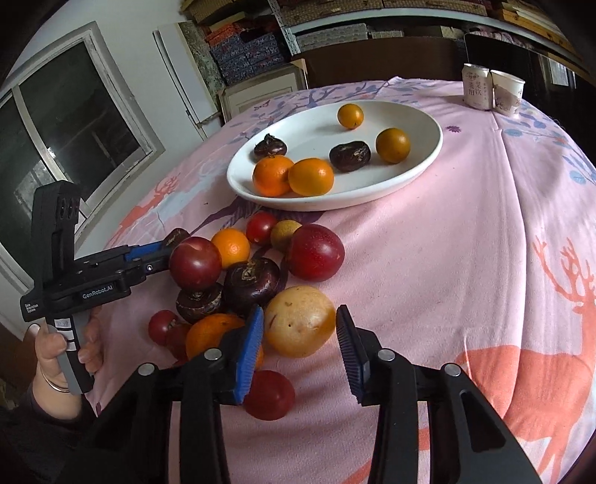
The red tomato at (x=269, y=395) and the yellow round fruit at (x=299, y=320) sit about 4.2 cm from each other.
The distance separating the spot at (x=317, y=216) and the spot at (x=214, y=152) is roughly 34.9 cm.
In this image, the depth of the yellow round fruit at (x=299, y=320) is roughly 11.4 cm.
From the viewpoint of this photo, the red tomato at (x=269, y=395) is 9.7 cm away.
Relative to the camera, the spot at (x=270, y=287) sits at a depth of 15.6 cm.
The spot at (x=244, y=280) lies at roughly 15.9 cm from the camera.
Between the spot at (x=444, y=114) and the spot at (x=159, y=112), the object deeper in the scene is the spot at (x=159, y=112).
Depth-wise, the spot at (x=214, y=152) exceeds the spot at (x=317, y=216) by 22.5 cm.
